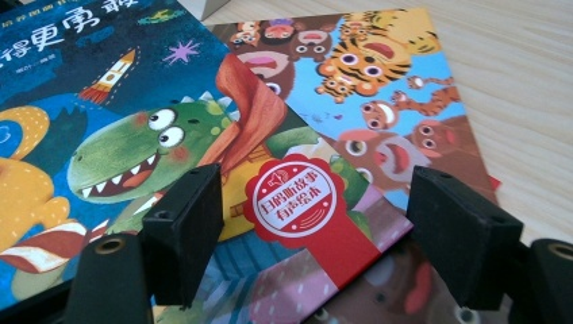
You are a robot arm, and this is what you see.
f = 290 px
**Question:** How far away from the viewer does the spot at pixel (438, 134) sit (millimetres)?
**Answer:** 122 millimetres

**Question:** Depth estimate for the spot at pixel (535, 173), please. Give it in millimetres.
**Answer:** 139 millimetres

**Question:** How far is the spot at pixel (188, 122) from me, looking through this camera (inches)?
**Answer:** 5 inches

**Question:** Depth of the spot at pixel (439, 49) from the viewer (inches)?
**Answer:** 6 inches

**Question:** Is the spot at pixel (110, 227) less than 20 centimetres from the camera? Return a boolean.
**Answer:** true

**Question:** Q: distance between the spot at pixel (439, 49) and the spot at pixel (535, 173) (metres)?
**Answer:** 0.08 metres

